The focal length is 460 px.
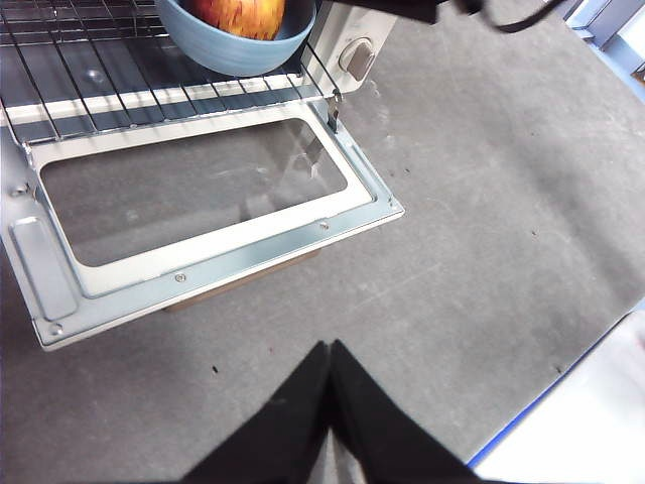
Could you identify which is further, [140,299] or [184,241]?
[184,241]

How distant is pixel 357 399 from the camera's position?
87mm

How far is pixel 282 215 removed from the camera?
14.59 inches

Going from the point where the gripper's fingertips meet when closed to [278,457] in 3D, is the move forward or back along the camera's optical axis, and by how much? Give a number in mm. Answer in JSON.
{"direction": "back", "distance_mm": 51}

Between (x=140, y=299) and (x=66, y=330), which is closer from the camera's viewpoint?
(x=66, y=330)

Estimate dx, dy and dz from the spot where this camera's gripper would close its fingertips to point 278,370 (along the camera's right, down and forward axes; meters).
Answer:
(-0.040, 0.067, 0.223)

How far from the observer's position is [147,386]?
308mm

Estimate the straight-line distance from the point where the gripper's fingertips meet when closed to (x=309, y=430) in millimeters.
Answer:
36

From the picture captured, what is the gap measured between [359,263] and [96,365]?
227mm

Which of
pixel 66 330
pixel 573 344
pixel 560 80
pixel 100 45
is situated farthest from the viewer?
pixel 560 80

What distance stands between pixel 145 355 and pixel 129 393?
2.7 cm

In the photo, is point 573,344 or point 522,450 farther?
point 573,344

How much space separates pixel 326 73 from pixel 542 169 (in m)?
0.35

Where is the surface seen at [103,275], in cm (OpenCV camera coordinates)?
(-14.4, 2.1, 29.3)

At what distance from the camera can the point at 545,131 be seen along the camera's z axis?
2.233 ft

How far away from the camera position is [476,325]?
440 millimetres

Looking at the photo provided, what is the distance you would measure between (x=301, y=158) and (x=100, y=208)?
195 millimetres

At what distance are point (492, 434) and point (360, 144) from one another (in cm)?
31.6

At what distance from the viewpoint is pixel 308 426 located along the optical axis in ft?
0.29

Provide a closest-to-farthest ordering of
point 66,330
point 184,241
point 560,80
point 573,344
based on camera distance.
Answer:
point 66,330
point 184,241
point 573,344
point 560,80

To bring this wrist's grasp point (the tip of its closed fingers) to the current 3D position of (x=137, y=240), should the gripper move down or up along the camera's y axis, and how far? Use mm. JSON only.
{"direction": "up", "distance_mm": 31}

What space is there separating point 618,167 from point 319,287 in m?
0.57

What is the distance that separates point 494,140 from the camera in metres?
0.62

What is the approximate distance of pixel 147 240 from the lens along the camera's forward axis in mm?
360

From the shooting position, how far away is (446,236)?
19.25 inches

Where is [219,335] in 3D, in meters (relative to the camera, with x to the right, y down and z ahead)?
(-0.083, 0.069, 0.343)

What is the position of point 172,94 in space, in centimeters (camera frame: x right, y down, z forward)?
(-13.0, -12.3, 38.1)
